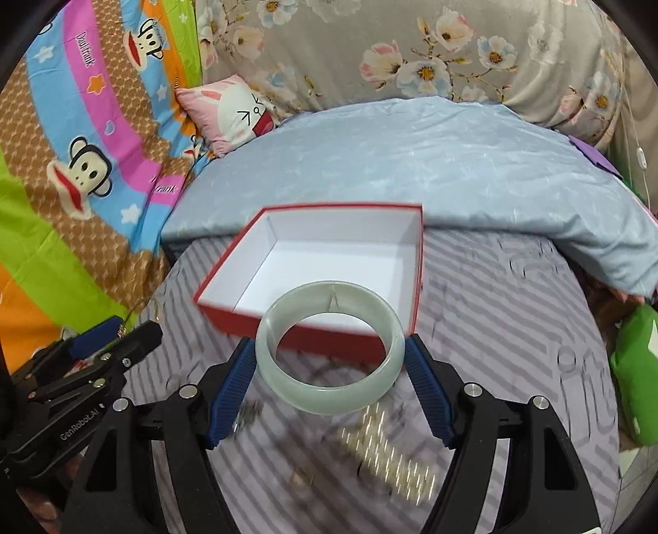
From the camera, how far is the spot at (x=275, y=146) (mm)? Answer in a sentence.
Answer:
The spot at (x=275, y=146) sits 720 millimeters from the camera.
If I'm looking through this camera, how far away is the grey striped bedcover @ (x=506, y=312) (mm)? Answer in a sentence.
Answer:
The grey striped bedcover @ (x=506, y=312) sits 228 millimeters from the camera.
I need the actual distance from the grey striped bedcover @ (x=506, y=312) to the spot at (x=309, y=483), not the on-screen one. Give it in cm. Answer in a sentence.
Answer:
The segment joining the grey striped bedcover @ (x=506, y=312) and the spot at (x=309, y=483) has a length of 25.8 centimeters.
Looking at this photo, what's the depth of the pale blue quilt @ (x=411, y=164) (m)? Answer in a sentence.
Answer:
From where the picture was taken, the pale blue quilt @ (x=411, y=164) is about 0.450 meters away.
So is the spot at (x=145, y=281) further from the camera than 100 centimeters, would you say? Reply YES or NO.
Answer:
NO
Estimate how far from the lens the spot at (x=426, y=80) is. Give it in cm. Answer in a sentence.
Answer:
The camera sees the spot at (x=426, y=80) at a depth of 74.3 centimeters.
